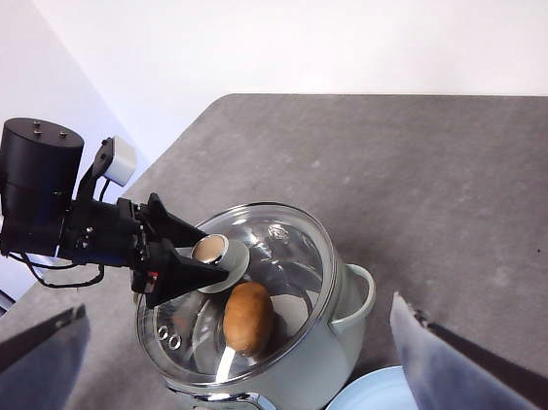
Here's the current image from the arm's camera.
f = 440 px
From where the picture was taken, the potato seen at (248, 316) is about 48.3 centimetres away.
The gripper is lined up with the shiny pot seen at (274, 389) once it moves 2.9 centimetres right and 22.1 centimetres down.
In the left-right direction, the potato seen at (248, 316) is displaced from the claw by 0.6 centimetres right.
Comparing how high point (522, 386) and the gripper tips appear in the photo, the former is lower.
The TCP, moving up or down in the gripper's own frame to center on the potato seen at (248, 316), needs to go 19.0 centimetres down.
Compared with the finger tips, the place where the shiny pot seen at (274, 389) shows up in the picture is lower.
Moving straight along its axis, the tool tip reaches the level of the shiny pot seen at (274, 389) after 22.3 centimetres.
